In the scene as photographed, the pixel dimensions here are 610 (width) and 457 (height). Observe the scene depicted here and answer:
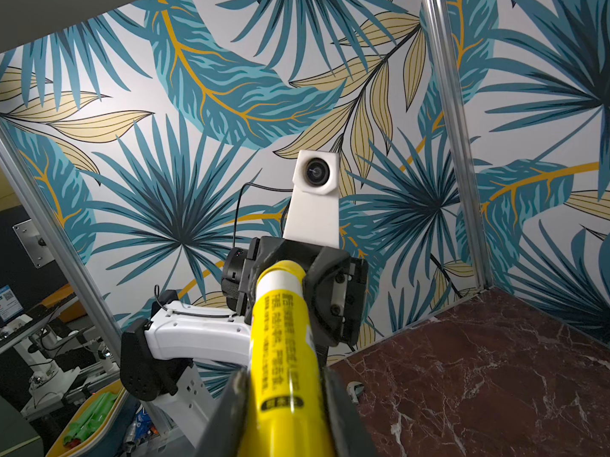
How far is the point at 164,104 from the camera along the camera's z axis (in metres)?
0.605

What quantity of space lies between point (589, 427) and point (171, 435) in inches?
35.41

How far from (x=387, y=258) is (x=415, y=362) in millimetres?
255

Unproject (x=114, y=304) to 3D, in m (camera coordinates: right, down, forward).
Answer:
(-0.485, 0.179, 0.694)

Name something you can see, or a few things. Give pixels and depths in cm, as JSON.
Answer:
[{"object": "glue stick", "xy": [283, 346], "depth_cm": 8.9}]

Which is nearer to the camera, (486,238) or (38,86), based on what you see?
(38,86)

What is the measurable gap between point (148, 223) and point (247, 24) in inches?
18.77

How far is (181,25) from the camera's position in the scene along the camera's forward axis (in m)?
0.572

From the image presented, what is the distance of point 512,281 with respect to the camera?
84.1 centimetres

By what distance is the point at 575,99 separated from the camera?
0.539 meters

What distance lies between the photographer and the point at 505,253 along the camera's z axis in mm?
828

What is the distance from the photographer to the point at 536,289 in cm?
77.7

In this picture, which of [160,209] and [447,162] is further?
[447,162]

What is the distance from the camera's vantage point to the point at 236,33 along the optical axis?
23.71 inches

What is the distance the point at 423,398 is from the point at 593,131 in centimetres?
57.4

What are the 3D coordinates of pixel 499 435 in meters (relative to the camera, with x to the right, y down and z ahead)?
(0.351, 0.351, 0.560)

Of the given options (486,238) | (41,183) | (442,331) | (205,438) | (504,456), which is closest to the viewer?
(205,438)

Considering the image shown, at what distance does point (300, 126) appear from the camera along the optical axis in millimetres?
691
